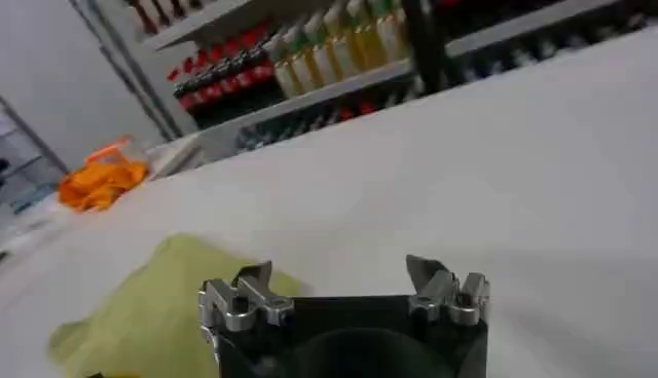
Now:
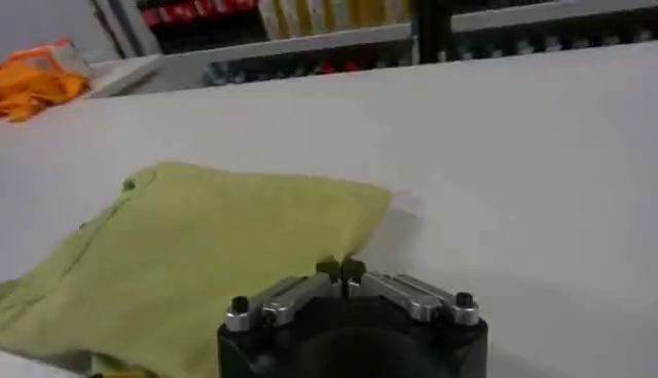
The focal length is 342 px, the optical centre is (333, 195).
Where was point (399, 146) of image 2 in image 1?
[412, 171]
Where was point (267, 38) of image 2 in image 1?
[286, 97]
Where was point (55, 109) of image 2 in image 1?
[127, 194]
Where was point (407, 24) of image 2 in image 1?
[406, 60]
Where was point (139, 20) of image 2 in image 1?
[177, 106]
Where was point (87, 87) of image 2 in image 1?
[148, 172]
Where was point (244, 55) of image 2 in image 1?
[269, 117]
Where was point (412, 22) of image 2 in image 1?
[410, 56]
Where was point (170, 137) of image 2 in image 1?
[226, 199]
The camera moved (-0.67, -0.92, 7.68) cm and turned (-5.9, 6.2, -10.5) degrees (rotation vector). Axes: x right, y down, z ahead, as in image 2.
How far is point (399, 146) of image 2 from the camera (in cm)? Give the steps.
In image 1: (412, 171)
Lens distortion: small
With the camera's turn undone = (412, 171) rotated by (5.9, -6.2, 10.5) degrees = (381, 148)
Parallax in x = 381 - 399 = -18 px
Pixels from centre = 381 - 333 = 48 px
Depth = (focal length * move right - pixels from centre * move ahead) / parallax = (342 * (-0.67) - 48 * 7.68) / (-18) = (-229.14 - 368.64) / (-18) = -597.78 / (-18) = 33.2 cm
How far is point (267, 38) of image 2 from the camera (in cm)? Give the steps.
In image 1: (286, 97)
Lens distortion: small
With the camera's turn undone = (286, 97) rotated by (5.9, -6.2, 10.5) degrees = (268, 45)
Parallax in y = 45 - 38 = 7 px, too small to triangulate
Estimated depth ~ 105.1 cm
